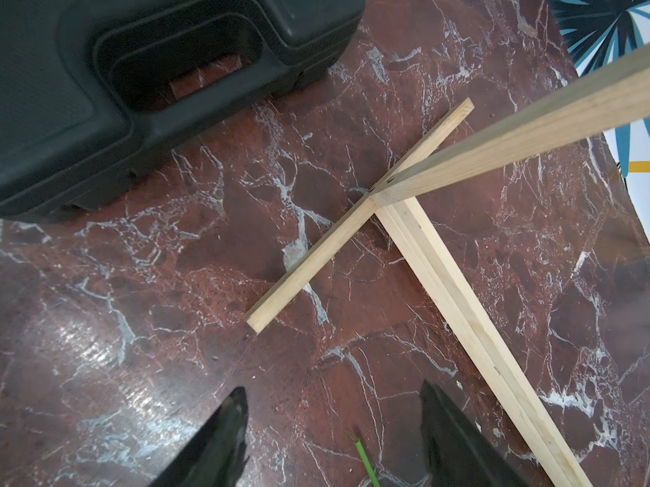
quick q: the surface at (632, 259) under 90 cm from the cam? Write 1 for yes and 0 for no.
1
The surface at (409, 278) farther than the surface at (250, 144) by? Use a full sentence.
The depth gap between the surface at (250, 144) and the farther surface at (409, 278) is 4.4 cm.
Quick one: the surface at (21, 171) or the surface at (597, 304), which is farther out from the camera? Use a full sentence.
Between the surface at (597, 304) and the surface at (21, 171), the more distant from the lens is the surface at (597, 304).
